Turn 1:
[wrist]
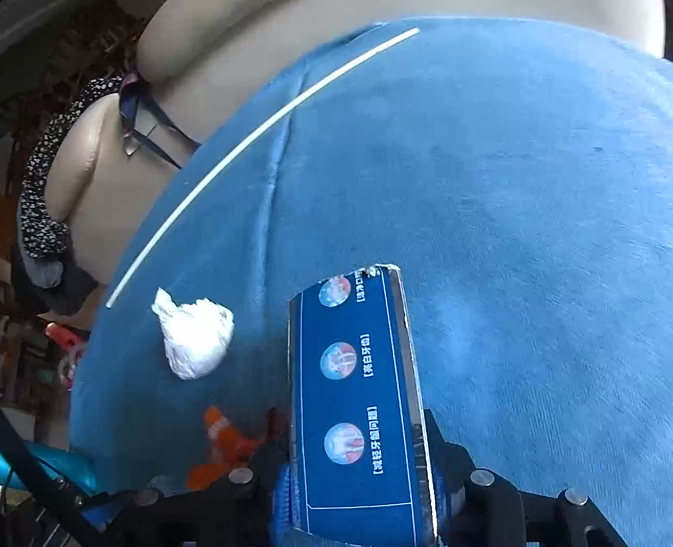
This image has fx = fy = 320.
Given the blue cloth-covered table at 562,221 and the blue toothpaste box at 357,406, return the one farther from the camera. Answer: The blue cloth-covered table
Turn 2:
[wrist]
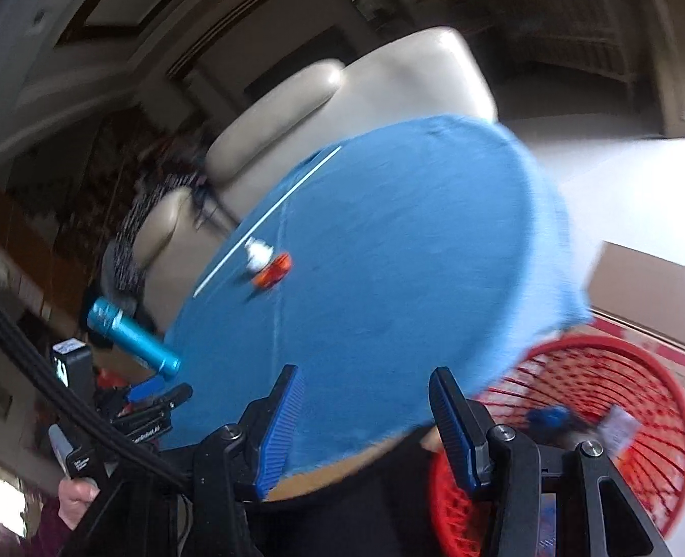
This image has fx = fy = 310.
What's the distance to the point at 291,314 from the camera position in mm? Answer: Roughly 433 millimeters
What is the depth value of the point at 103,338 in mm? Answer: Roughly 1262 millimeters
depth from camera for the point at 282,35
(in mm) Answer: Roughly 3425 millimeters
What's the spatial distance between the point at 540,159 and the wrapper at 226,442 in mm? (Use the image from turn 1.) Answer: Roughly 231 millimeters
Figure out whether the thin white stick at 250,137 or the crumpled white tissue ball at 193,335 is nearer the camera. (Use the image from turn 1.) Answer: The crumpled white tissue ball
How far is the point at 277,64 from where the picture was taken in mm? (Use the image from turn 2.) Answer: Roughly 3688 millimeters
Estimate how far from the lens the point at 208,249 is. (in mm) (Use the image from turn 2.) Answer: Roughly 1071 millimeters
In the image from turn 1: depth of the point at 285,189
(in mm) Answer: Roughly 250 millimeters
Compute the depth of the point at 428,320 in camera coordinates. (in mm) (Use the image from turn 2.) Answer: Roughly 284 millimeters
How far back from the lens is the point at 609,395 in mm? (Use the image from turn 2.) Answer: Roughly 213 millimeters
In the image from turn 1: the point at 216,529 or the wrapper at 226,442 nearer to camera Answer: The point at 216,529
